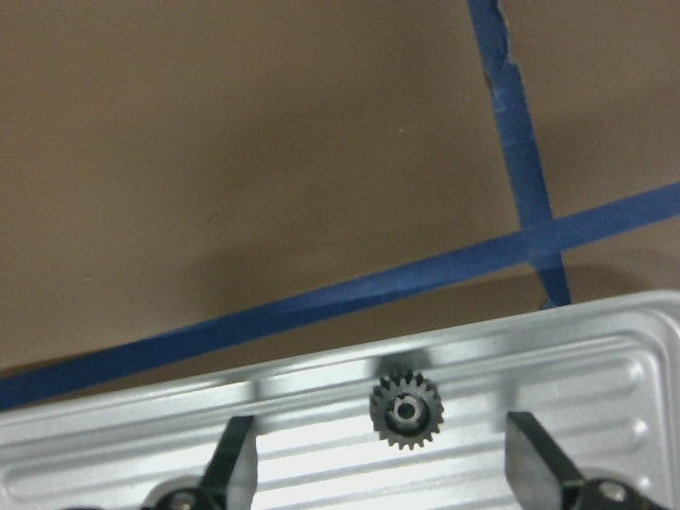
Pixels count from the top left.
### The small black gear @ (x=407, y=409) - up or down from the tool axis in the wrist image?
The answer is up.

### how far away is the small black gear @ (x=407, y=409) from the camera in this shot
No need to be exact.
Approximately 6 in.

